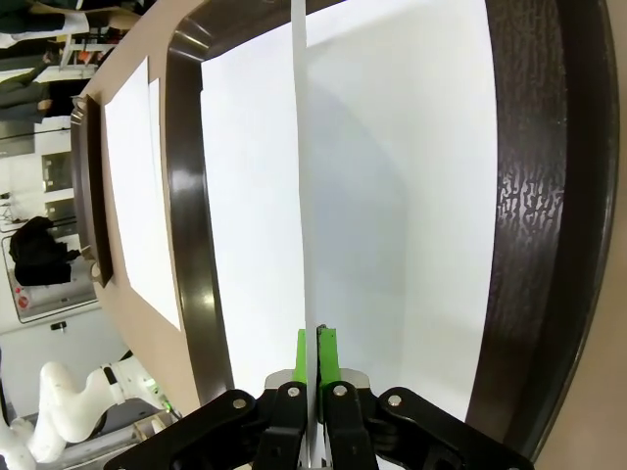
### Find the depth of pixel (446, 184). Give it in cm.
13.2cm.

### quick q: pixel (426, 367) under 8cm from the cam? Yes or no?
No.

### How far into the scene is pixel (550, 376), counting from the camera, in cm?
10.9cm.

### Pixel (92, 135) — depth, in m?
0.544m.

